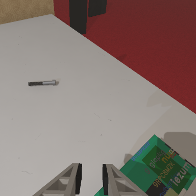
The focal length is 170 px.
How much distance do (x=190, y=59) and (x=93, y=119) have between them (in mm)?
2140

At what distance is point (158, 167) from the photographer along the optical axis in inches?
6.52

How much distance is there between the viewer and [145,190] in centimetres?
15.0

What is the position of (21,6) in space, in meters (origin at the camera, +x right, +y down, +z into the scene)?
(-0.248, -0.297, 0.533)

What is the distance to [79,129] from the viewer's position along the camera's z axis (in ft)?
0.945

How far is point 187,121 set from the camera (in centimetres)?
32.2

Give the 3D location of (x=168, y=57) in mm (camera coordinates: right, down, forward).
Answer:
(853, -493, 2045)

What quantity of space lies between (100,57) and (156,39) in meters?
2.180

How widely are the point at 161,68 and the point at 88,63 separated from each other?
164.1cm

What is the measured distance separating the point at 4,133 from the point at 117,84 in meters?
0.243

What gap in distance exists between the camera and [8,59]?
0.404 meters

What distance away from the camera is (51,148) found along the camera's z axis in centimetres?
26.0

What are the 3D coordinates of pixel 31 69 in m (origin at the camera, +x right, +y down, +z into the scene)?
(-0.155, -0.066, 0.386)

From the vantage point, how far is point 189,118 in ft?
1.074

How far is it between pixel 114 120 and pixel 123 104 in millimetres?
45

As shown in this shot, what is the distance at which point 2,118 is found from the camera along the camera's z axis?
289 millimetres

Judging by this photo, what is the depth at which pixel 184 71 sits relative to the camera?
73.87 inches
